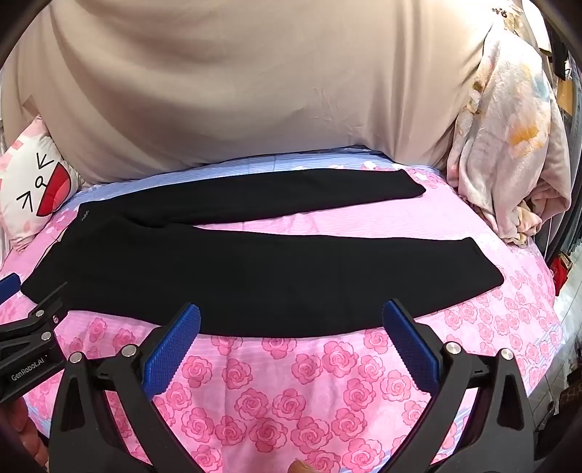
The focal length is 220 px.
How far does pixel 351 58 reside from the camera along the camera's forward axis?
359 millimetres

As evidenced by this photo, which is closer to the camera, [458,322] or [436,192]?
[458,322]

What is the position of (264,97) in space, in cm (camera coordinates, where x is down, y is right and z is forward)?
(-29.0, -5.6, 40.4)

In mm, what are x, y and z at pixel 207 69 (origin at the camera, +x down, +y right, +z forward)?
(-336, -168, 336)

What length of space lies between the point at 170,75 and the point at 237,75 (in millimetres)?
147

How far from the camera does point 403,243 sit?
0.315 m

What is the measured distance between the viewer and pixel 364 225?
1.203 ft

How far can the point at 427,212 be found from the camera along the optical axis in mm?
402

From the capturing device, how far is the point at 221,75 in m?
0.352

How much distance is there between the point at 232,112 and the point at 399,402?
54.8 centimetres

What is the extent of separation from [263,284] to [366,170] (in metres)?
0.402

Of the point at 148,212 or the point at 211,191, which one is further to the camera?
the point at 211,191

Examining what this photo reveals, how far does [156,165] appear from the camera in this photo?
20.78 inches

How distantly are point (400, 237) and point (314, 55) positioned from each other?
393 mm

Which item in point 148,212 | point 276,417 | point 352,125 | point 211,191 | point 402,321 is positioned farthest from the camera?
point 352,125

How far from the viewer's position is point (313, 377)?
0.594 feet

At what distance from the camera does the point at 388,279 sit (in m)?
0.265

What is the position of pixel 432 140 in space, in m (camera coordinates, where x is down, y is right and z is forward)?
(-0.273, 0.402, 0.501)

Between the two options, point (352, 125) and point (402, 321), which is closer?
point (402, 321)

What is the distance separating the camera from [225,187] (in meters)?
0.452

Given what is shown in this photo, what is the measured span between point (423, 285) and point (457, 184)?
0.410 meters

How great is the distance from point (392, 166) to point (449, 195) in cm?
18.1

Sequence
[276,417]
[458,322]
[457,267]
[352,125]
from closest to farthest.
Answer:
[276,417] → [458,322] → [457,267] → [352,125]
